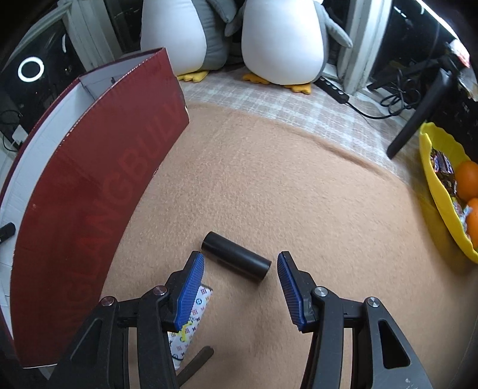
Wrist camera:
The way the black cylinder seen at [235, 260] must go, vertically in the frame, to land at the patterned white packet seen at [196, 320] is down.
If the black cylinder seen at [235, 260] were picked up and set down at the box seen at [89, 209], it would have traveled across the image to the left.
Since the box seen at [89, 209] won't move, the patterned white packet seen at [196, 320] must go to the left in the image to meet it.
